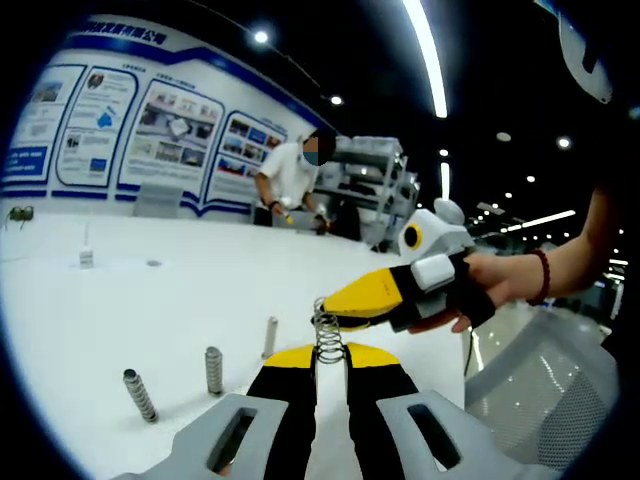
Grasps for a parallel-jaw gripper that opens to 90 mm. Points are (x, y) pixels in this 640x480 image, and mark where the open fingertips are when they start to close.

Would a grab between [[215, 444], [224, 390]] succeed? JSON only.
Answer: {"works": false, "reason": "misses"}

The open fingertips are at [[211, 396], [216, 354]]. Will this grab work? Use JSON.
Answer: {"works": true}

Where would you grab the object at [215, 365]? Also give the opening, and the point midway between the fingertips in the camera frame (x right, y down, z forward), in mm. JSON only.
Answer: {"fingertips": [[190, 368], [239, 376]], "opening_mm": 47, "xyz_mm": [-100, 116, 147]}

